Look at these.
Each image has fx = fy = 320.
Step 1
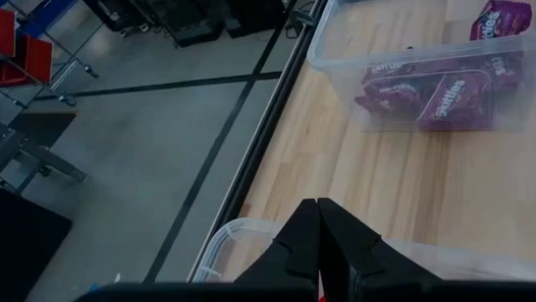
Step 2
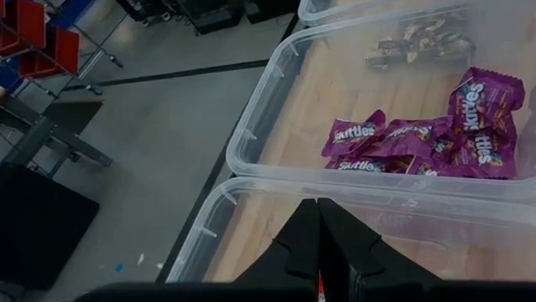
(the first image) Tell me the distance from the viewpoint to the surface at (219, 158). 1.9 metres
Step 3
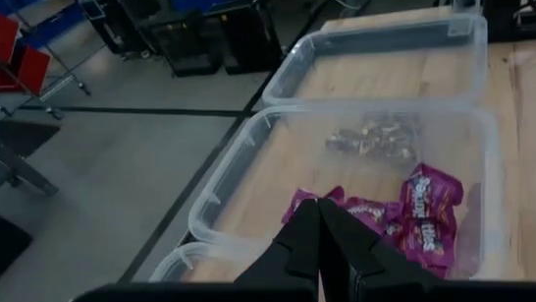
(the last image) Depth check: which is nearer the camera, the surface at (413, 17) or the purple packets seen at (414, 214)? the purple packets seen at (414, 214)
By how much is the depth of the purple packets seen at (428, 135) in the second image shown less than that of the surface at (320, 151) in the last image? 0.2 metres
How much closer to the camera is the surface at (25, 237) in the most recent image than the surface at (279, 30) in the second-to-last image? 0.4 metres
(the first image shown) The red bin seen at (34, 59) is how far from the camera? 3.0 metres
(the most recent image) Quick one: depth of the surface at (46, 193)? 2.4 metres
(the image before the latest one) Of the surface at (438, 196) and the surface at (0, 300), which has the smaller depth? the surface at (438, 196)
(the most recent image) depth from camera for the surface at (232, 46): 2.6 metres
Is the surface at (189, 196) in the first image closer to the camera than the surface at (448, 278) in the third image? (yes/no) no
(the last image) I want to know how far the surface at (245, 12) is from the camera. 2.3 metres
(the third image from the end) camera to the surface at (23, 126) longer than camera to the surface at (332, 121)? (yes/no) yes
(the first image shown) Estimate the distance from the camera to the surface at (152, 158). 2.2 metres
